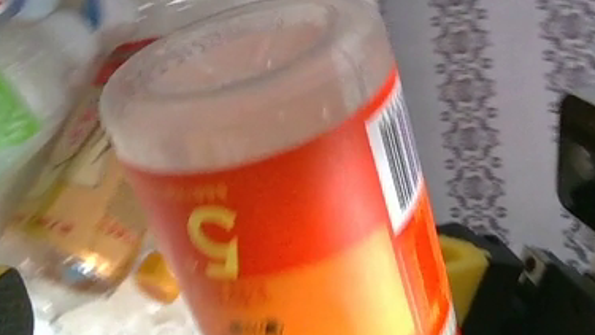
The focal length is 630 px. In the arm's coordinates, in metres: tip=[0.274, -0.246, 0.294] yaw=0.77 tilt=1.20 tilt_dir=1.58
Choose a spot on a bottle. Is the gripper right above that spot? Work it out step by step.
Bottle: pixel (295, 231)
Going straight down, the gripper lands: left of the picture
Gap right in the picture: about 0.006 m
Gap up in the picture: about 0.011 m
Picture right, in the arm's axes = (cos(yaw), sin(yaw)) = (cos(0.77), sin(0.77)) = (0.718, 0.696)
Picture up, in the arm's axes = (-sin(yaw), cos(yaw)) = (-0.696, 0.718)
Move = gap right * picture right + gap up * picture up = 0.006 * (0.718, 0.696) + 0.011 * (-0.696, 0.718) = (-0.003, 0.012) m
Target = tip + move = (0.274, -0.246) + (-0.003, 0.012) = (0.271, -0.234) m
Length of the move = sqrt((-0.003)^2 + 0.012^2) = 0.012 m
Lined up (within 0.02 m)? 0.012 < 0.02, so yes
